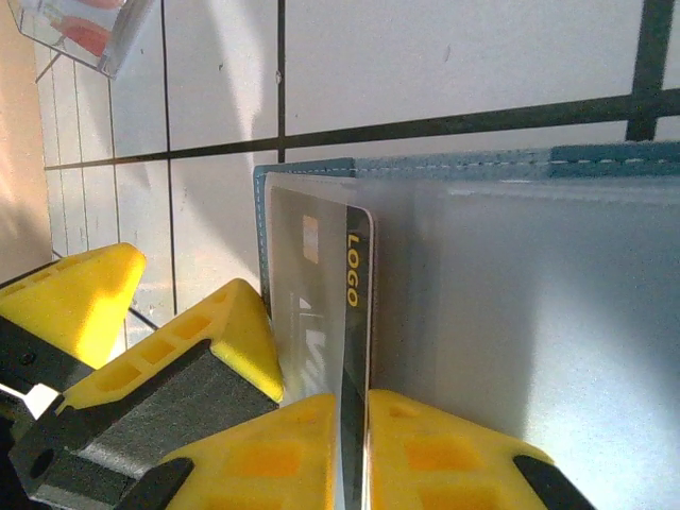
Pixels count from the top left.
Compute the depth of the surface at x=49, y=130 in camera coordinates. Answer in meters. Leave out the unit.
0.459
Depth ordering question: the surface at x=509, y=94 in front of the surface at x=344, y=50 relative to the camera? Reply YES or NO.
YES
Checking: how far is the surface at x=360, y=391 from my camera right now, in meters? Leave out the unit.
0.091
